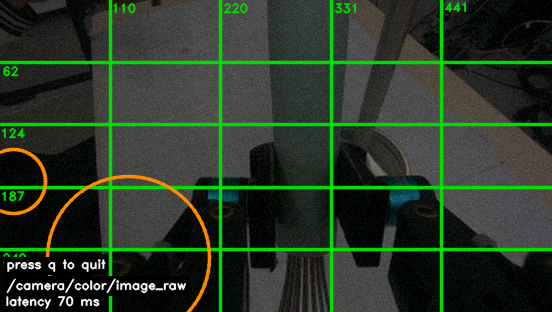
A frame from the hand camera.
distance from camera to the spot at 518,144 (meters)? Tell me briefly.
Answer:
Depth: 0.377 metres.
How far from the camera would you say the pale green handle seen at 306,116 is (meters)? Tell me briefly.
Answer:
Approximately 0.073 metres.
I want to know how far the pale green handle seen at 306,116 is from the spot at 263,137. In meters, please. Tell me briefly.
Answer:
My estimate is 0.337 metres.
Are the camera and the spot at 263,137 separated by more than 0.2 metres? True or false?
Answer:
true
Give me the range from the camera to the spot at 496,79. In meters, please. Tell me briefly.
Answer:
1.334 metres, roughly.
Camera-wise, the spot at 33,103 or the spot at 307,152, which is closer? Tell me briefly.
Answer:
The spot at 307,152 is nearer the lens.
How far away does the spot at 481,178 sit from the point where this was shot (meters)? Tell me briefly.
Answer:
0.352 metres or so.
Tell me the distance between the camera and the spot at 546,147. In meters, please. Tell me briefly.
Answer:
About 0.972 metres.
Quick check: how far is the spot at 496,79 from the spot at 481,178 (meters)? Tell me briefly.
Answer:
About 1.321 metres, straight-line.
